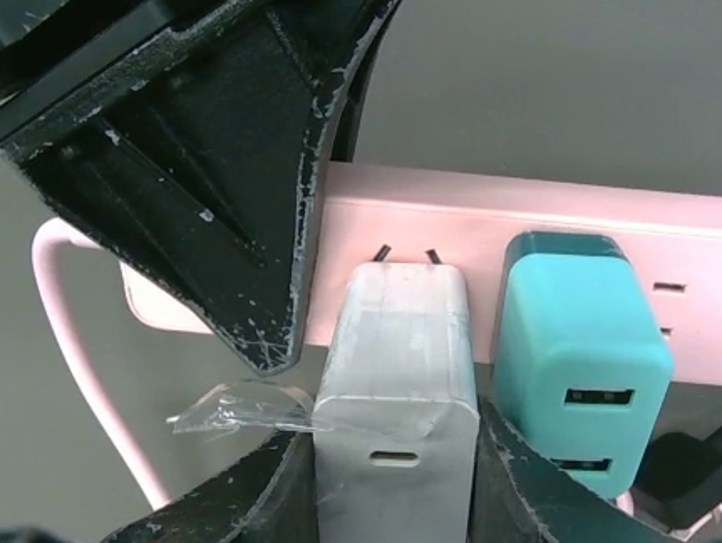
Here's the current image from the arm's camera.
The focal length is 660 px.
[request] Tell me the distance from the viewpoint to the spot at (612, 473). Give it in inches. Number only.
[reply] 4.9
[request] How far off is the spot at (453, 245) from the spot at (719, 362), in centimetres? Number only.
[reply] 7.6
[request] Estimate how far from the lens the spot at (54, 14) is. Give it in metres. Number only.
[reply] 0.118
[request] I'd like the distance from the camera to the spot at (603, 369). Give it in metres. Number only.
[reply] 0.114
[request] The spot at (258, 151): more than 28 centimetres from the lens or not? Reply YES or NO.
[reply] NO
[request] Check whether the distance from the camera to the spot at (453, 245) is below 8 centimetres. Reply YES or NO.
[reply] NO
